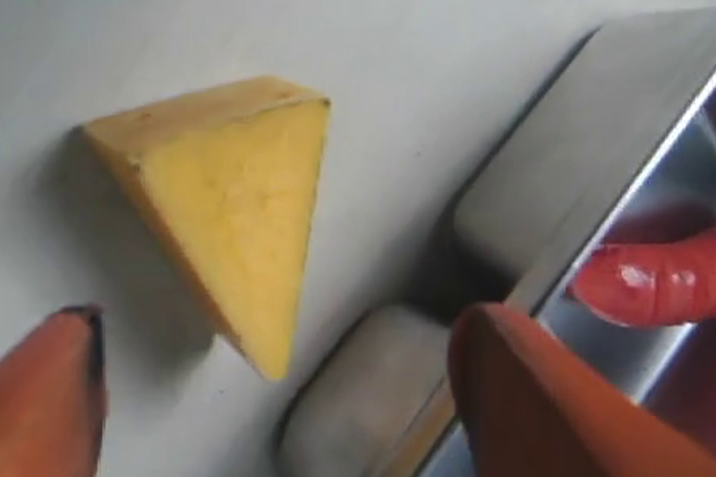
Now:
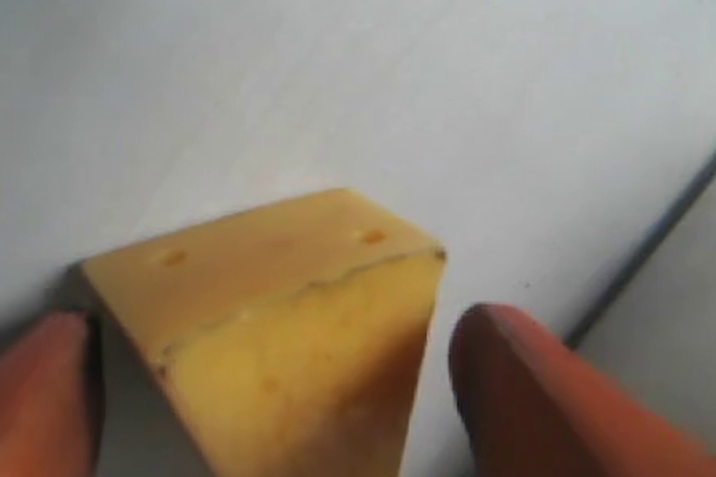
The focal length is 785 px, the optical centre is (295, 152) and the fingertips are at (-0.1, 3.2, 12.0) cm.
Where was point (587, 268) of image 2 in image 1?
[465, 141]
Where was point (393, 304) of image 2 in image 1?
[293, 135]
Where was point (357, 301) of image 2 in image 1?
[266, 131]
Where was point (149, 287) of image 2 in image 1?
[126, 129]
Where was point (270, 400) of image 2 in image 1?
[212, 194]
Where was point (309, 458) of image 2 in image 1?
[242, 239]
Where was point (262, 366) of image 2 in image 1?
[204, 169]
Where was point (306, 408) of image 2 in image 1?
[236, 202]
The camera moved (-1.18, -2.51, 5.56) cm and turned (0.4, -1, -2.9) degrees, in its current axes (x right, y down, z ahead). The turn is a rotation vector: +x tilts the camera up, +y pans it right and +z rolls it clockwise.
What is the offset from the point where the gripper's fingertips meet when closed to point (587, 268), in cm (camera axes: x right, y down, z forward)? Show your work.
Match in image 1: (465, 141)
Lens distortion: small
Without the rotation = (465, 141) rotated by (-0.4, 1, 2.9) degrees = (480, 155)
Shift in y = 155 - 268 = -113 px
Pixels from centre = 155 - 152 = 3 px
Depth = (focal length * move down - pixels from centre * move ahead) / shift = (785 * (-2.51) - 3 * 5.56) / (-113) = (-1970.35 - 16.68) / (-113) = -1987.03 / (-113) = 17.6 cm
Right of the camera = (x - centre x) * depth / focal length = (587 - 295) * 17.6 / 785 = 6.5 cm
Down from the camera = (y - centre y) * depth / focal length = (268 - 152) * 17.6 / 785 = 2.6 cm
Offset = (right, down, depth) - fingertips = (6.5, 2.6, 17.6) - (-0.1, 3.2, 12.0) = (6.6, -0.6, 5.6) cm
Would closing now pinch that exact spot? no
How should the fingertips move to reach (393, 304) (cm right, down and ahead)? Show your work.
Match in image 1: (293, 135)
Lens distortion: small
Without the rotation = (293, 135) rotated by (-0.4, 1, 2.9) degrees = (307, 141)
Shift in y = 141 - 304 = -163 px
Pixels from centre = 141 - 152 = -11 px
Depth = (focal length * move down - pixels from centre * move ahead) / shift = (785 * (-2.51) - (-11) * 5.56) / (-163) = (-1970.35 - (-61.16)) / (-163) = -1909.19 / (-163) = 11.7 cm
Right of the camera = (x - centre x) * depth / focal length = (393 - 295) * 11.7 / 785 = 1.5 cm
Down from the camera = (y - centre y) * depth / focal length = (304 - 152) * 11.7 / 785 = 2.3 cm
Offset = (right, down, depth) - fingertips = (1.5, 2.3, 11.7) - (-0.1, 3.2, 12.0) = (1.6, -0.9, -0.3) cm
Would closing now pinch that exact spot? maybe
